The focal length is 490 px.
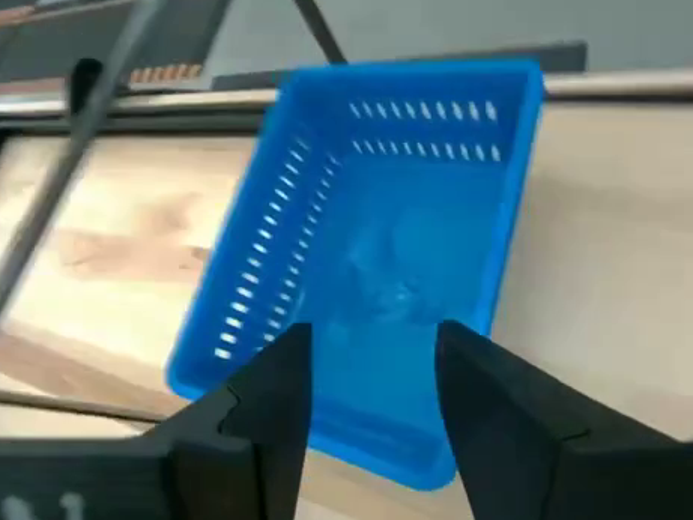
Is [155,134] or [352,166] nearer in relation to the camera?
[352,166]

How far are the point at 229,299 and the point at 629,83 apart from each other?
0.235 metres

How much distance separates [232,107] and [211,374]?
264 mm

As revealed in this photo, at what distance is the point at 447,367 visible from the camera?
0.096 metres

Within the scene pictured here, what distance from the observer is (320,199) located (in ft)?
0.934

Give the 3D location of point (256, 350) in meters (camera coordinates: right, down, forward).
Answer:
(-0.046, 0.046, 0.248)

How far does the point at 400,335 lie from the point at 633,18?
4.100 feet

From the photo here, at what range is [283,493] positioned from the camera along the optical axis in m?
0.073

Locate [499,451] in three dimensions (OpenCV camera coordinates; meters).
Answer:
(0.023, 0.029, 0.075)

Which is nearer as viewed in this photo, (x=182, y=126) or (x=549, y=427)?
(x=549, y=427)

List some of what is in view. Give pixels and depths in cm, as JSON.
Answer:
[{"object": "light-wood shelf", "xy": [69, 257], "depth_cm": 42.8}]

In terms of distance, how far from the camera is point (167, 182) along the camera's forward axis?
1.368 feet

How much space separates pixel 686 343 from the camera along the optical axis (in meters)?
0.194

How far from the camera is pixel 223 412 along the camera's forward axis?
65 mm

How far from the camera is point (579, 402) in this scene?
7.0cm

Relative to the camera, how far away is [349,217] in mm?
278

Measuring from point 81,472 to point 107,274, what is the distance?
407mm

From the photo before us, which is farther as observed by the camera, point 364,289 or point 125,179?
point 125,179
